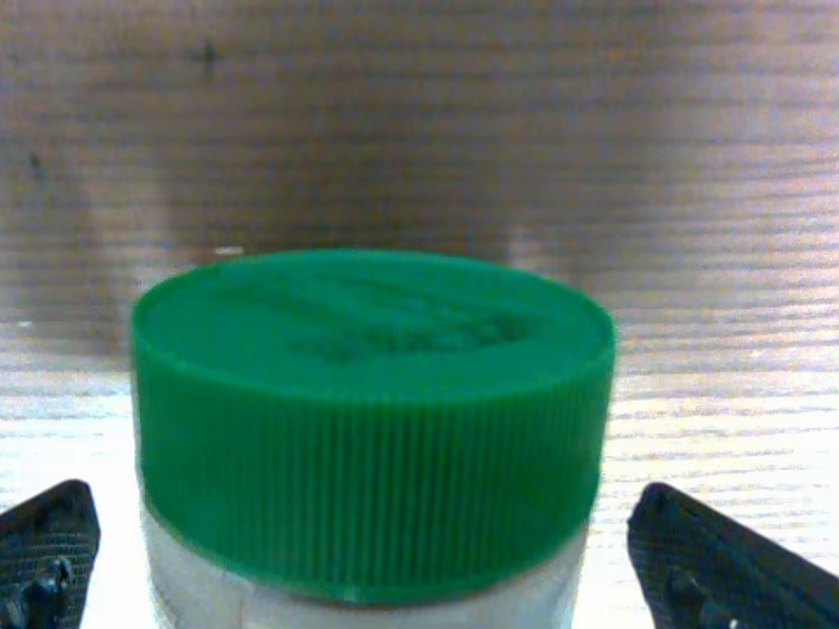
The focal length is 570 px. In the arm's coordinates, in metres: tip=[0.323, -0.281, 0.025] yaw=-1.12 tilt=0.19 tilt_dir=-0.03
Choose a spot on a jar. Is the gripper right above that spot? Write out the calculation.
Jar: pixel (399, 505)
Going straight down, the gripper lands at: (354, 516)
Gap right in the image ≈ 0.004 m
Gap up in the image ≈ 0.017 m
Image right, in the arm's axes = (cos(yaw), sin(yaw)) = (cos(-1.12), sin(-1.12)) = (0.436, -0.900)
Image up, in the arm's axes = (-sin(yaw), cos(yaw)) = (0.900, 0.436)
Move = gap right × image right + gap up × image up = 0.004 × (0.436, -0.900) + 0.017 × (0.900, 0.436) = (0.017, 0.004) m
Target = tip + move = (0.323, -0.281) + (0.017, 0.004) = (0.340, -0.277) m
Distance to move = √(0.017² + 0.004²) = 0.017 m
Lined up (within 0.02 m)? 0.017 < 0.02, so yes
